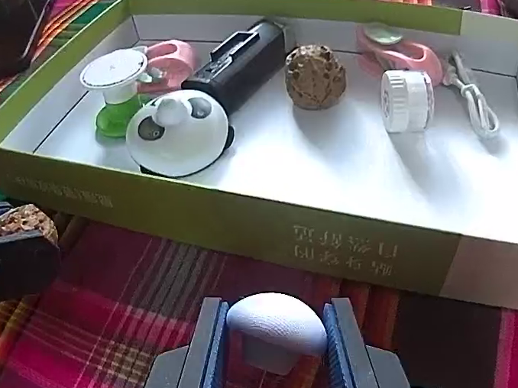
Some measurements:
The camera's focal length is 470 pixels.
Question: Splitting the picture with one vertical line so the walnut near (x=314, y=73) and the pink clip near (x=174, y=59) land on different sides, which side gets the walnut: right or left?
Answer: right

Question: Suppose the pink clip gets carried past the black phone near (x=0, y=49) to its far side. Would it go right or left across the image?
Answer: left

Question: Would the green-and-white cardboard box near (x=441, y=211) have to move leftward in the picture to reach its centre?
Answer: yes

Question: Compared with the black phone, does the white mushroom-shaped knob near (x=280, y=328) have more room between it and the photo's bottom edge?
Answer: no

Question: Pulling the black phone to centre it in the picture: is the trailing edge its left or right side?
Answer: left

